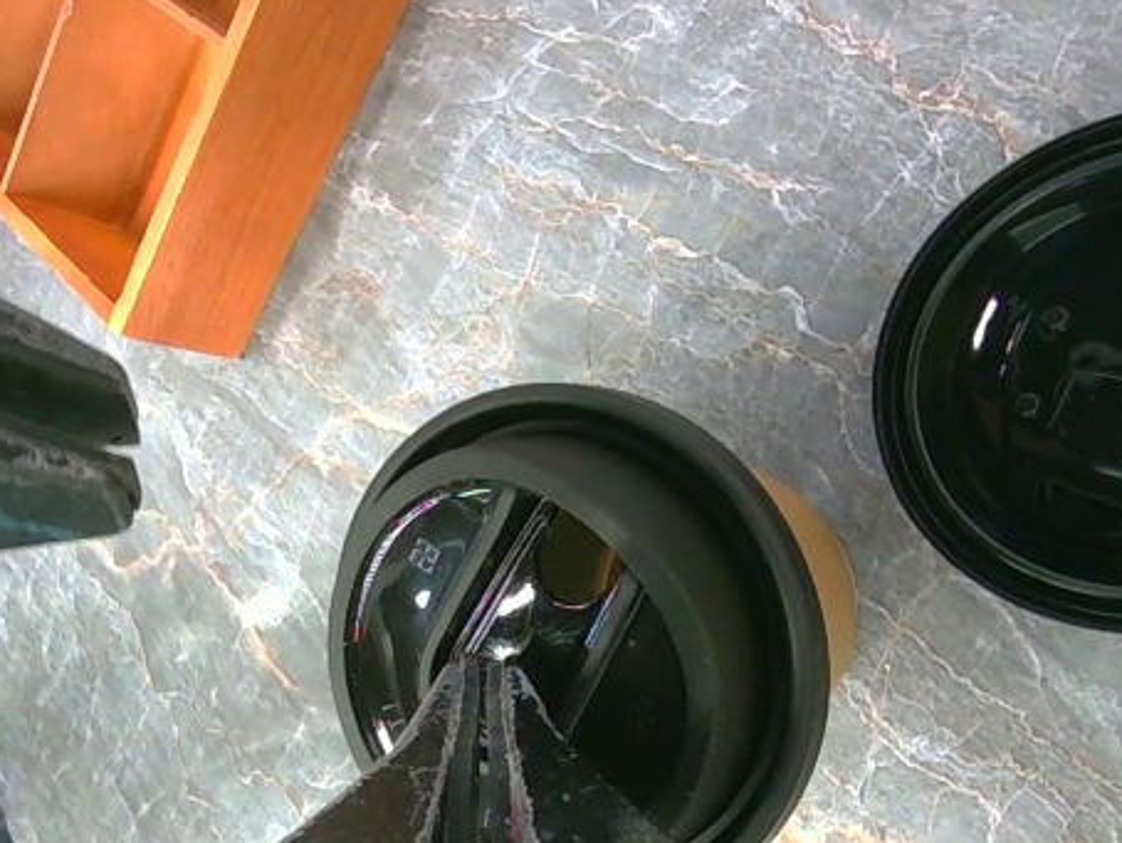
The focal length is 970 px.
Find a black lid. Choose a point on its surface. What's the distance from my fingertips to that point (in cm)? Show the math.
Where the fingertips would meet: at (484, 686), depth ≈ 14.9 cm
Black lid: at (1086, 352), depth ≈ 18.3 cm
Forward = object depth − fingertip depth = 18.3 − 14.9 = 3.4 cm
Right of the fingertips ≈ 11.4 cm
Down from the fingertips ≈ -5.9 cm
Distance = √(forward² + right² + down²) = √(3.4² + 11.4² + (-5.9)²) = 13.3 cm
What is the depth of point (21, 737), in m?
0.41
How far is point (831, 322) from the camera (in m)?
0.23
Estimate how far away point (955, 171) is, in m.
0.21
